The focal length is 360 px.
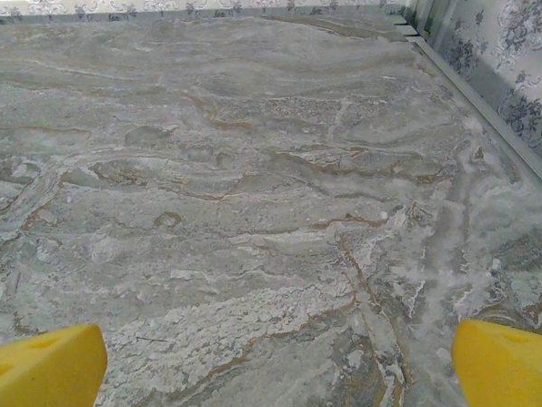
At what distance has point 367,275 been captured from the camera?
182mm

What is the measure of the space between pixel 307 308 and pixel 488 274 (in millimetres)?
99

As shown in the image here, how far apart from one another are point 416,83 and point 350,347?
24.3 cm

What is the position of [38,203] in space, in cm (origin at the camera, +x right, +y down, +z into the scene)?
(-13.4, 0.0, 20.5)

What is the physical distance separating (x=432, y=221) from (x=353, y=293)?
71mm

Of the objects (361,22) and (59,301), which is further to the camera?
(361,22)

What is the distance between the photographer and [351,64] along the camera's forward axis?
12.72 inches

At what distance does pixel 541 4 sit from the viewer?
30.8 centimetres

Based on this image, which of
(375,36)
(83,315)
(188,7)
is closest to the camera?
(83,315)

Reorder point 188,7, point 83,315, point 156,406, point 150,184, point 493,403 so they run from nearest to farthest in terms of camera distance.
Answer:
point 493,403
point 156,406
point 83,315
point 150,184
point 188,7

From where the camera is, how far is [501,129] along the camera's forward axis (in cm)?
26.5

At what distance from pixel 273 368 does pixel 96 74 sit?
272mm

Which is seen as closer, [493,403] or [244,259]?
[493,403]

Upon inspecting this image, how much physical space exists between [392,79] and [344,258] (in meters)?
0.194

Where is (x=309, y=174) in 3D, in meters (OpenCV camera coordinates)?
(0.025, -0.019, 0.228)

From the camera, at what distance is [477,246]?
19.6 centimetres

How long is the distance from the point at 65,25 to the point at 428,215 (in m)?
0.374

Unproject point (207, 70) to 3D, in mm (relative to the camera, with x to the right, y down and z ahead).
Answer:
(-54, -114, 306)

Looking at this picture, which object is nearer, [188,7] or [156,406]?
[156,406]

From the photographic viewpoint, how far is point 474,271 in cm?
18.5

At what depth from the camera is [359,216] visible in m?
0.207

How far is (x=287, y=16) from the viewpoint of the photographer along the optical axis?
38.3 centimetres

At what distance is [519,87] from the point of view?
338mm
